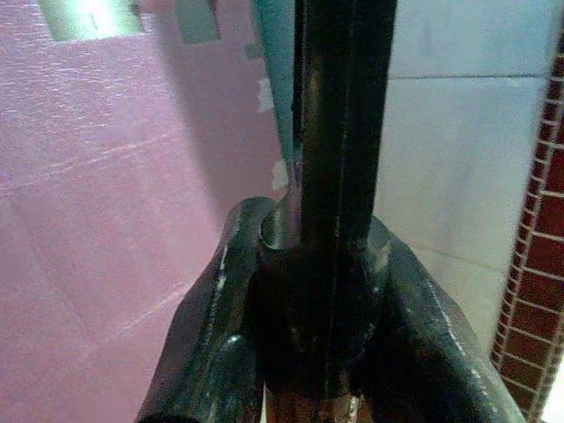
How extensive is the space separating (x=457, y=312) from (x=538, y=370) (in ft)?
1.764

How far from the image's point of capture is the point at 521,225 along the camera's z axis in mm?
398

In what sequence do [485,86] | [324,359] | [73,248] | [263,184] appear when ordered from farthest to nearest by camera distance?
[263,184]
[485,86]
[73,248]
[324,359]

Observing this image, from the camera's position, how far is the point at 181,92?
338 mm

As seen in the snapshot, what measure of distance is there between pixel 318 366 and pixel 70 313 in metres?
0.301

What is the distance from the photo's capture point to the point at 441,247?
0.490m

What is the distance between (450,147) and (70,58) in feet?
1.276

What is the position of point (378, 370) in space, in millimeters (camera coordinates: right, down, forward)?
(17, 28, 62)

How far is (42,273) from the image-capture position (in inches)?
10.81

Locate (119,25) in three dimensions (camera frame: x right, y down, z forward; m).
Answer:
(-0.131, -0.147, 0.287)

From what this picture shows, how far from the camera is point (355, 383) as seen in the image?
0.215 ft

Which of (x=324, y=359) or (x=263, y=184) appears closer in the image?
(x=324, y=359)

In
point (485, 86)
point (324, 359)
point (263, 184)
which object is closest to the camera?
point (324, 359)

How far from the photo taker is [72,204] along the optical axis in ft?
0.925

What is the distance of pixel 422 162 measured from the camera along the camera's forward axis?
455 mm

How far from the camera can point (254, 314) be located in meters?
0.061

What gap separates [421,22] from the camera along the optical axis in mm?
383

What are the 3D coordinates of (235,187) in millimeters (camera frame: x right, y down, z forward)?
(-55, -25, 413)

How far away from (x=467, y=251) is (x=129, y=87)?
0.433 meters

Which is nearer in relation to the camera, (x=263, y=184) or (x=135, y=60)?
(x=135, y=60)

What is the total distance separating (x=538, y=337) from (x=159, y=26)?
21.42 inches
